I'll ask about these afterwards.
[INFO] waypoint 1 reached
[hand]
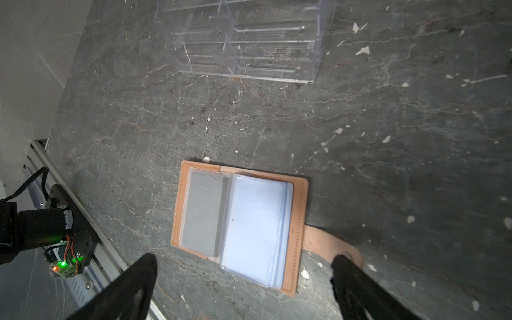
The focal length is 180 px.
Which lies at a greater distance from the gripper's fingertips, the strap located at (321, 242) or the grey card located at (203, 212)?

The grey card.

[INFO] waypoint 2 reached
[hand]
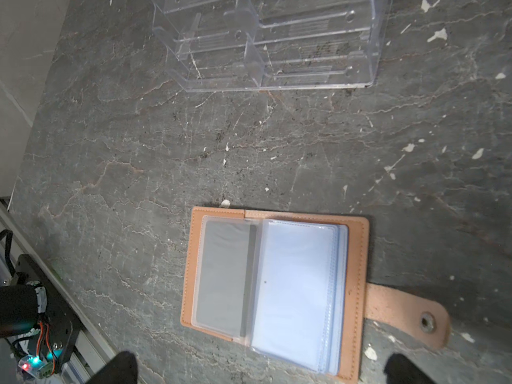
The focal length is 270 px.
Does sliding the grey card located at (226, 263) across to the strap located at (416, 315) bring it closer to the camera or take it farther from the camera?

Closer.

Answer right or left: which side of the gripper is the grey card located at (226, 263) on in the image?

Left.

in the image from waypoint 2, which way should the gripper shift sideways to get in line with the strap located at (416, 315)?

Right.

